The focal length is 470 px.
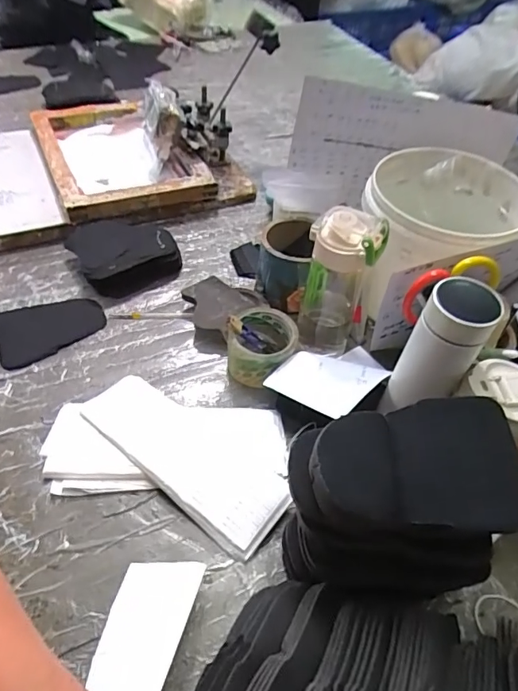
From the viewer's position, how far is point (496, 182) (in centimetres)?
67.1

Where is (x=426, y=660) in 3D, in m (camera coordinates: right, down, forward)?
(0.129, 0.244, 0.367)

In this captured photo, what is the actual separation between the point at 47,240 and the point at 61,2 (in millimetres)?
769

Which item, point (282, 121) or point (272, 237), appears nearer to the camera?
point (272, 237)

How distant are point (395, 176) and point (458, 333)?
358 mm

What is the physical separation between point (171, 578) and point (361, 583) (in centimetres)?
17.8

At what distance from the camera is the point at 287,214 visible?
0.715 meters

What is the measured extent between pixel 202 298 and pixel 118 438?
0.248 m

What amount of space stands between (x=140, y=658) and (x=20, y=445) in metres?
0.270

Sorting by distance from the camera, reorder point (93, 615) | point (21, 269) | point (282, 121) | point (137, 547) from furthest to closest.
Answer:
point (282, 121) > point (21, 269) > point (137, 547) > point (93, 615)

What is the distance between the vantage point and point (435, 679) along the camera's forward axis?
14.20 inches

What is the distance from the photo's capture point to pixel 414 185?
70.3 cm

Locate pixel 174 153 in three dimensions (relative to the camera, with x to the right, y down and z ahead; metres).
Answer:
(-0.161, -0.365, 0.902)

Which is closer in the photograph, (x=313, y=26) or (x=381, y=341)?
(x=381, y=341)

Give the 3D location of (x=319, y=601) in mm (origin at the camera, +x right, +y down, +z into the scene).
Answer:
(54, 228, 423)

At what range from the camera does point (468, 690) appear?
36.0cm

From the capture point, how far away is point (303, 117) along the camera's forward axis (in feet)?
2.311

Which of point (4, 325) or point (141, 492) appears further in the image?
point (4, 325)

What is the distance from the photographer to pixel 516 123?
670 millimetres

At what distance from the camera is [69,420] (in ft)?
1.838

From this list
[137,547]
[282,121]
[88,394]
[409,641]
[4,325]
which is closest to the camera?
[409,641]

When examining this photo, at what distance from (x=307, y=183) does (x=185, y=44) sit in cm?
86.6

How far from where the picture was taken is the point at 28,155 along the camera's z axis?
87.6 cm
